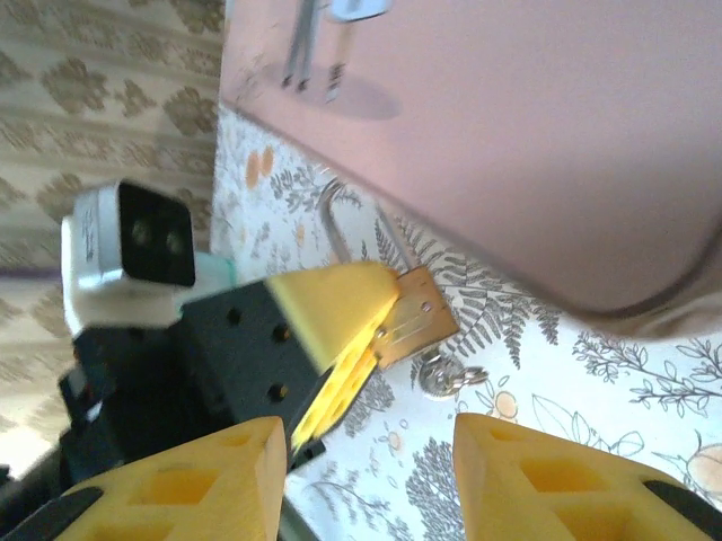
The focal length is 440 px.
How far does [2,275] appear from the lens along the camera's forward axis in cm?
51.8

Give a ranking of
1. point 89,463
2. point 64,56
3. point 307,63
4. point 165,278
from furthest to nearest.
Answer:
point 64,56, point 165,278, point 307,63, point 89,463

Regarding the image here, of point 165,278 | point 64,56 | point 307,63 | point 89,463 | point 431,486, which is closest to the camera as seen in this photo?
point 89,463

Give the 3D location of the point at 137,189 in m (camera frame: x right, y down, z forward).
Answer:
(-0.089, -0.031, 0.171)

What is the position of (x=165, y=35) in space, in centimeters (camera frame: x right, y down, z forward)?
(-27.0, -31.8, 59.0)

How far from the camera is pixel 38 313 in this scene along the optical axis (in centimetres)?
54.0

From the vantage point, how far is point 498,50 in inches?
3.11

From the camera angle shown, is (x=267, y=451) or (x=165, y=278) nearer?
(x=267, y=451)

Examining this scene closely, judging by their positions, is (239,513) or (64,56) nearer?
(239,513)

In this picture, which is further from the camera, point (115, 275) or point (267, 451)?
point (115, 275)

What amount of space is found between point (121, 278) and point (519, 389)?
0.15 metres

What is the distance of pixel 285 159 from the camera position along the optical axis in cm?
37.1

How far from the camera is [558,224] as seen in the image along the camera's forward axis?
0.224ft

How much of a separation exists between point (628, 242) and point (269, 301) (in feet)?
0.33

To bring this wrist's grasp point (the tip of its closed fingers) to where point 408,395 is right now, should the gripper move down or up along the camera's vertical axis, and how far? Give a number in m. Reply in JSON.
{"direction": "down", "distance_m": 0.029}

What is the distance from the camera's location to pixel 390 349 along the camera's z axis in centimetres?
14.5

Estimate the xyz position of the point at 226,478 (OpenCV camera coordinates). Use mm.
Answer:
(-21, 32, 67)

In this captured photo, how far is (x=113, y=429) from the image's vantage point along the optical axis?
122 millimetres

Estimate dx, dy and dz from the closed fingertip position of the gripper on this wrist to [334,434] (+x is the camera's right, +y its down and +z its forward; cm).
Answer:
(-2.1, 7.3, 19.6)

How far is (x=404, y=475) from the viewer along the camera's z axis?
228 millimetres

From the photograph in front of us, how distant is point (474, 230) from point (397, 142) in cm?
3.4

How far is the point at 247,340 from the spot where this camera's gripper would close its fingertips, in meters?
0.06

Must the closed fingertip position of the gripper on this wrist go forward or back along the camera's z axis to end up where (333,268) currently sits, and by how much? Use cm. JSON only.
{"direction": "forward", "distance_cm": 5.0}

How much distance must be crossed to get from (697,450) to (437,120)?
4.61 inches

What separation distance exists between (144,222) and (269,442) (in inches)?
4.88

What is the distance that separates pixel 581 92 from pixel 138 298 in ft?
0.55

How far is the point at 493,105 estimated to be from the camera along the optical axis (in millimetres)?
80
